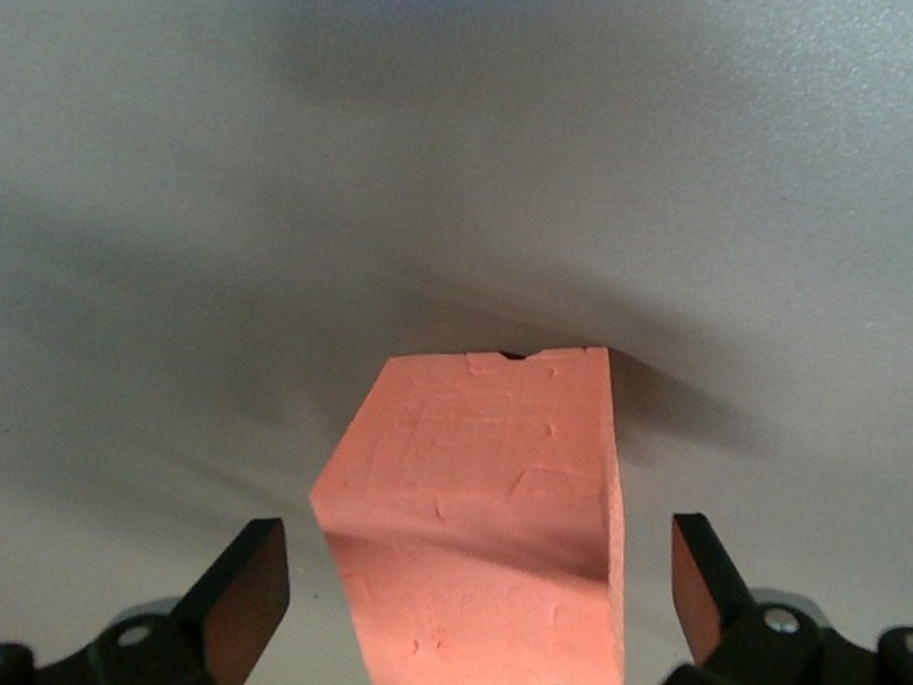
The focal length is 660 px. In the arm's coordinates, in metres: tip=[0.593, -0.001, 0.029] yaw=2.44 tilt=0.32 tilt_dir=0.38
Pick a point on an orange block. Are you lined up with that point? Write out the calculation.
Orange block: at (485, 536)
Where the gripper would land: (481, 529)
Gap right in the image ~ 0.008 m
Gap up in the image ~ 0.028 m
Image right, in the arm's axes = (cos(yaw), sin(yaw)) = (cos(2.44), sin(2.44)) = (-0.764, 0.645)
Image up, in the arm's axes = (-sin(yaw), cos(yaw)) = (-0.645, -0.764)
Move = gap right * image right + gap up * image up = 0.008 * (-0.764, 0.645) + 0.028 * (-0.645, -0.764) = (-0.024, -0.016) m
Target = tip + move = (0.593, -0.001) + (-0.024, -0.016) = (0.569, -0.017) m
Distance to move = sqrt((-0.024)**2 + (-0.016)**2) = 0.029 m
Lined up (within 0.02 m)? 0.029 >= 0.02, so no
